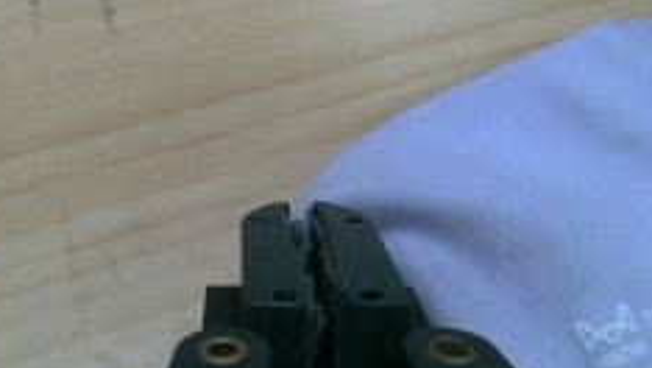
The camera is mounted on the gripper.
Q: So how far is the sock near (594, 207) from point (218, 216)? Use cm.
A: approx. 7.9 centimetres
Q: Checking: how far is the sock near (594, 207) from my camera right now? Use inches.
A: approx. 4.9 inches
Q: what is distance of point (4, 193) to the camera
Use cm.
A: approx. 14.0 centimetres
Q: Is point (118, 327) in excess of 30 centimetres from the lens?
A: no
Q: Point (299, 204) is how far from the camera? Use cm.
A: approx. 13.0 centimetres
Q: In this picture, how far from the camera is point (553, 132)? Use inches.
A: approx. 5.4 inches
